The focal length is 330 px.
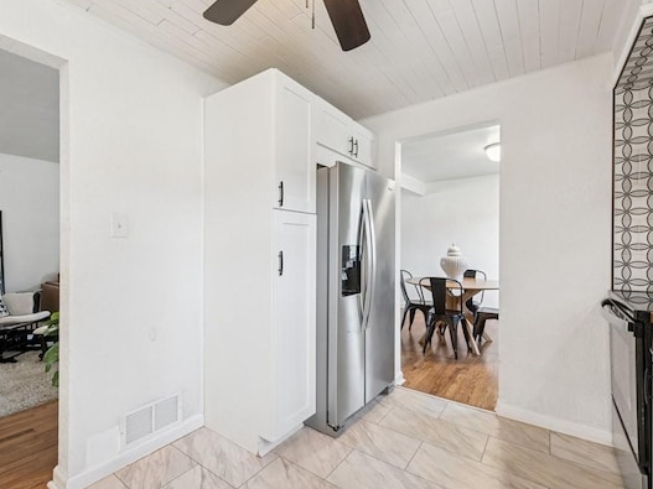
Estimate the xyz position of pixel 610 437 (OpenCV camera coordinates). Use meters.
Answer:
(1.76, 1.21, 2.20)

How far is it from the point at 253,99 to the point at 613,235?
7.99 ft

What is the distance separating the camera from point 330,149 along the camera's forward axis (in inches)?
95.5

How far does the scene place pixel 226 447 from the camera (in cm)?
202

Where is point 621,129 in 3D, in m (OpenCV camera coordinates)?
(1.85, -0.73, 2.19)

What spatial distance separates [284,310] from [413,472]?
3.70ft

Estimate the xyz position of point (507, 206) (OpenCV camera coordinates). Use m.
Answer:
(1.33, -0.29, 2.52)

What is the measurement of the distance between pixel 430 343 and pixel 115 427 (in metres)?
3.54

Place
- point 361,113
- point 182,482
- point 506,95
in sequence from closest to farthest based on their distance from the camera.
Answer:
point 182,482
point 506,95
point 361,113

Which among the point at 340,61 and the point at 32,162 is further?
the point at 32,162

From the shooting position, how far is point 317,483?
1742 millimetres

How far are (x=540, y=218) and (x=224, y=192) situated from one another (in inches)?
86.4

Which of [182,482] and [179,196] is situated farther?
[179,196]

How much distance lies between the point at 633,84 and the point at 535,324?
5.34ft

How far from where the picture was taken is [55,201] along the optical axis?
480 cm

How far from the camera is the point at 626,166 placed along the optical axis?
2.18m

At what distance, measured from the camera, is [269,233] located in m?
1.91

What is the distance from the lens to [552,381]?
2381mm

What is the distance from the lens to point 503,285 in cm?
254

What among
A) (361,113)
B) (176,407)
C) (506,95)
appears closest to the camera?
(176,407)

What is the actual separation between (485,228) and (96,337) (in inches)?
250

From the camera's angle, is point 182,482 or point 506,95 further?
point 506,95

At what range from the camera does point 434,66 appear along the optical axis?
2.30m
